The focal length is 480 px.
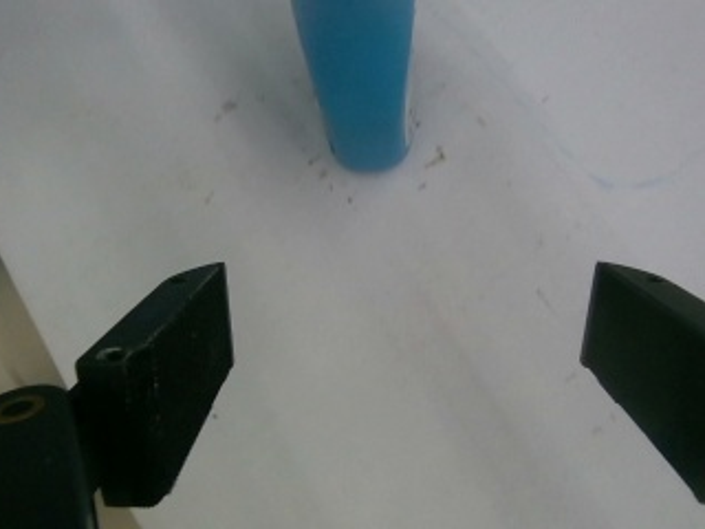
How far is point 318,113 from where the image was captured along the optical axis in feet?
0.93

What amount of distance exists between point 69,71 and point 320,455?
284 mm

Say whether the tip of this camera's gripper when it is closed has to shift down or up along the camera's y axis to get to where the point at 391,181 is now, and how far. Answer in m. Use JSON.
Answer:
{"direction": "up", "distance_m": 0.053}

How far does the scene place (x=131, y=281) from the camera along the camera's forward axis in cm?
27.5

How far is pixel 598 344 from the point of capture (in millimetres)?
97

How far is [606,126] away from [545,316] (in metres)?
0.11

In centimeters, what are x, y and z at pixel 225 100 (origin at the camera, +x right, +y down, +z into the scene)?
(-7.7, -10.0, 29.2)

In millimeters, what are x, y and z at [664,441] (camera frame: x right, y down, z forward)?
(52, 30, 78)

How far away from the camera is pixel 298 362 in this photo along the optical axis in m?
0.26

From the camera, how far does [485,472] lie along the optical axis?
23.4 centimetres

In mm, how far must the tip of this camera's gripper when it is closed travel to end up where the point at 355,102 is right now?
117

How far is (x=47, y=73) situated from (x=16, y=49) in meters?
0.03

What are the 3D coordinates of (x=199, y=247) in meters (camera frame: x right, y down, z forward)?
(-0.087, -0.009, 0.275)

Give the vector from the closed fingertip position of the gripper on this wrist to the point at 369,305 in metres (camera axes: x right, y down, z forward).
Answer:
(-0.002, 0.015, 0.145)

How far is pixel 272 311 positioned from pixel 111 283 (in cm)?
9.6

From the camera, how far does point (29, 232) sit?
11.36 inches

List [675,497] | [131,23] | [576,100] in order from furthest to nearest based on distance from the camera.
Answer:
[131,23], [576,100], [675,497]

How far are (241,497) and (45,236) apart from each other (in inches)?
7.45

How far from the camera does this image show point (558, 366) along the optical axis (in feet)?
0.79

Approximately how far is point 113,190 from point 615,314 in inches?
11.08

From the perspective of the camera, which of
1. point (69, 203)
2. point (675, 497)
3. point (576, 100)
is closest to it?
point (675, 497)

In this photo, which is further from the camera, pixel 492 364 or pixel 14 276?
pixel 14 276

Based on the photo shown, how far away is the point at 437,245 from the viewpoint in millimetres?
260

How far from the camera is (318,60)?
0.18 meters

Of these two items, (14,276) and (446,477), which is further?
(14,276)

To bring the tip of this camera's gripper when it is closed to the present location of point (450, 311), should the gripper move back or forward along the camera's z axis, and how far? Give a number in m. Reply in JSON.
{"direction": "forward", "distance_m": 0.140}

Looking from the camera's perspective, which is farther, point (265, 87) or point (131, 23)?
point (131, 23)
